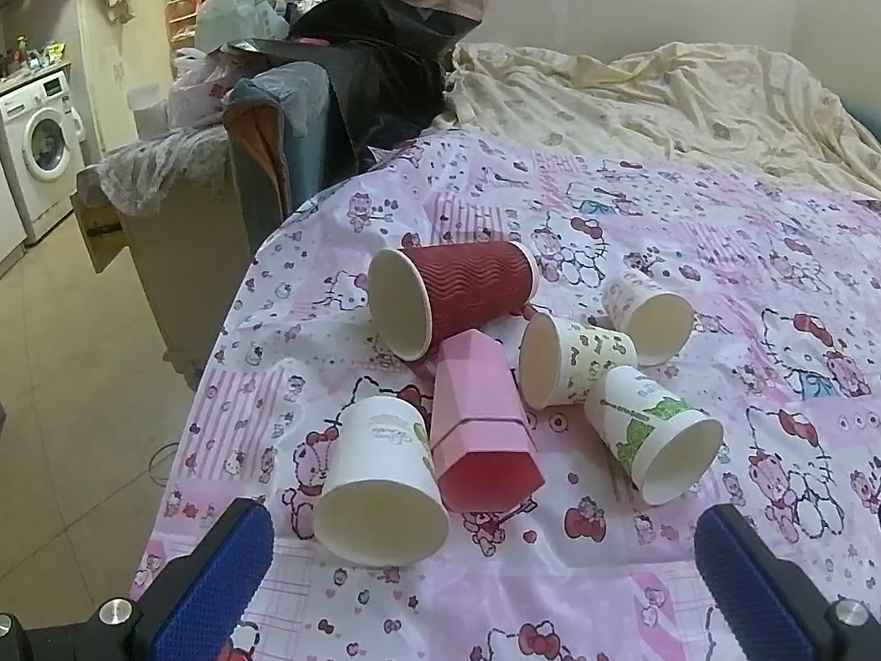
After trading the spots of the white paper cup located at x=665, y=444 and the pink cup located at x=486, y=458, which way would the pink cup located at x=486, y=458 have moved in the picture, right or left?
=> right
If the photo were cut vertically halfway between the white paper cup located at x=665, y=444 and the pink cup located at x=486, y=458, would the pink cup located at x=486, y=458 be on the left or right piece?
=> left
